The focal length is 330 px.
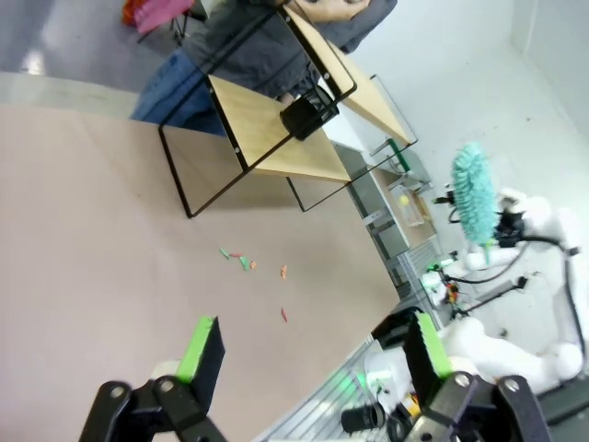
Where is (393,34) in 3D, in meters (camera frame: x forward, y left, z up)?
(2.466, -0.855, 1.651)

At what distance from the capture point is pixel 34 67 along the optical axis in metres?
1.40

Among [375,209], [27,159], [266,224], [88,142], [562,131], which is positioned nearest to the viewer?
[27,159]

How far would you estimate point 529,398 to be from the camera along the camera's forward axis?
70mm

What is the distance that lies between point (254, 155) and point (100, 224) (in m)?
0.26

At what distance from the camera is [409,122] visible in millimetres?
3539

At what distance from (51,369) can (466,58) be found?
3975mm

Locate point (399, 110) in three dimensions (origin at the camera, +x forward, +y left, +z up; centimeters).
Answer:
(359.6, -122.8, 133.7)

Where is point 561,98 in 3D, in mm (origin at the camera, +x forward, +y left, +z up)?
(2430, -2733, 1297)

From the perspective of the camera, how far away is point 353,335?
0.81 meters

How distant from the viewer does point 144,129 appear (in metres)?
0.58

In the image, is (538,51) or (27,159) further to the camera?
(538,51)

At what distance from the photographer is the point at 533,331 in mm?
2869

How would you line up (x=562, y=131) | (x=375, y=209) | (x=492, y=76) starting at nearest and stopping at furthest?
(x=375, y=209) < (x=562, y=131) < (x=492, y=76)

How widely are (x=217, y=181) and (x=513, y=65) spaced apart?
3.71m

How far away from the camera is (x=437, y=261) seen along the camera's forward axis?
245.5 cm

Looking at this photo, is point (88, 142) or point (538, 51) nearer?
point (88, 142)

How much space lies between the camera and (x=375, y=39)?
249.6 centimetres

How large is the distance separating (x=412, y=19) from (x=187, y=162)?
2.62 meters

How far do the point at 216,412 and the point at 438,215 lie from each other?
3.37 metres

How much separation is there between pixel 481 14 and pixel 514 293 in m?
2.86

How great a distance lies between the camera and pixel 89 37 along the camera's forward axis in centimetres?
186.6

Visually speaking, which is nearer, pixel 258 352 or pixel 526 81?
pixel 258 352
